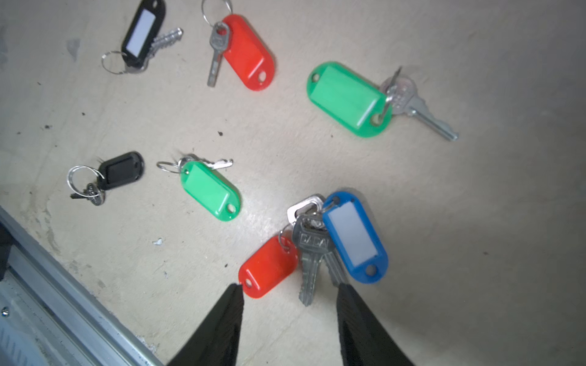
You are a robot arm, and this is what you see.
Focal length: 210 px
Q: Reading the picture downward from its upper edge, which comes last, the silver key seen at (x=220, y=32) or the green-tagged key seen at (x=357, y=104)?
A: the green-tagged key
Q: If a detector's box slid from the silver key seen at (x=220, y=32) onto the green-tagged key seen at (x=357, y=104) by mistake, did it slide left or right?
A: right
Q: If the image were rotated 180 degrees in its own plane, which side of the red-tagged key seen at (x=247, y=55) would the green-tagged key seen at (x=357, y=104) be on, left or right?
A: left
